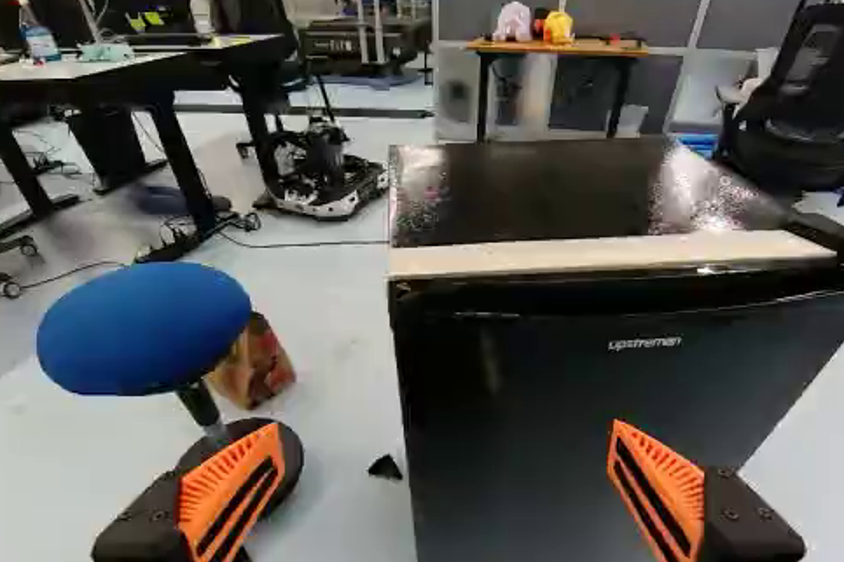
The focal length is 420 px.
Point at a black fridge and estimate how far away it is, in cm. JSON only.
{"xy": [582, 447], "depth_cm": 48.6}
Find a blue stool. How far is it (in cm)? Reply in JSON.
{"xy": [144, 330], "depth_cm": 60.9}
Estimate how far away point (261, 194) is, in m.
2.428
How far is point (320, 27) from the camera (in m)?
4.583
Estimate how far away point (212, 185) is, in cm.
261.7
